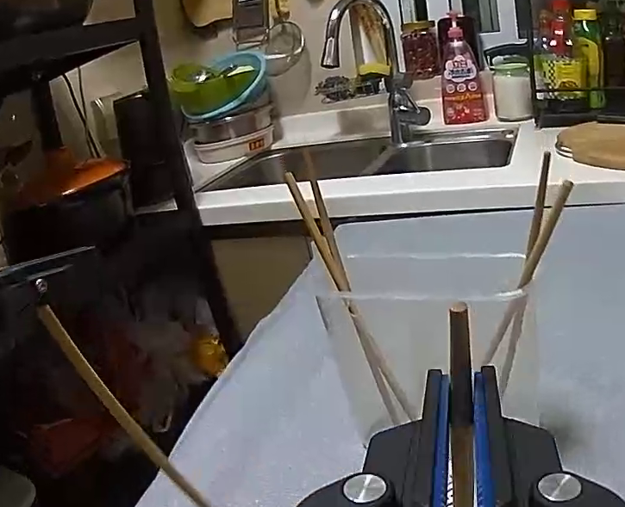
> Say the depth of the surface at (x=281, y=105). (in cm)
148.8cm or so.
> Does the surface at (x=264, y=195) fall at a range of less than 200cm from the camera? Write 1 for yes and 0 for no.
1
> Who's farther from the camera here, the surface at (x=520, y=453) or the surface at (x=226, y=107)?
Farther: the surface at (x=226, y=107)
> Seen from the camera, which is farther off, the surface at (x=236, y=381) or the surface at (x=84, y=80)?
That would be the surface at (x=84, y=80).
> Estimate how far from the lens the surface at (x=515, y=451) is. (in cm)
It's roughly 8.8cm from the lens.
